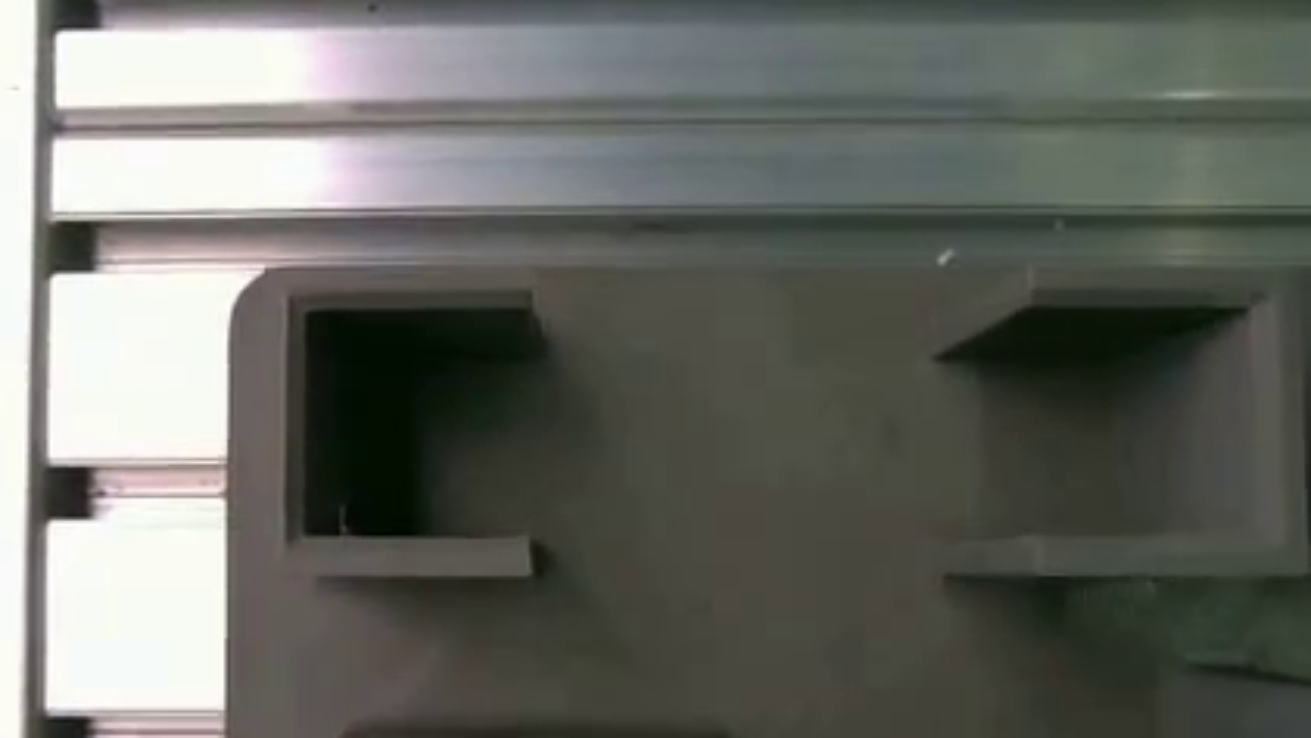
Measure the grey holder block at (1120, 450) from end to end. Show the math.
Actual size ≈ 3.8 cm
Edges: (1118, 271), (1123, 573)
Size in the image = sqrt((1123 - 1118)^2 + (573 - 271)^2) = 302 px
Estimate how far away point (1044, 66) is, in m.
0.20
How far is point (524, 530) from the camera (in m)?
0.19
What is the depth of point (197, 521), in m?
0.20
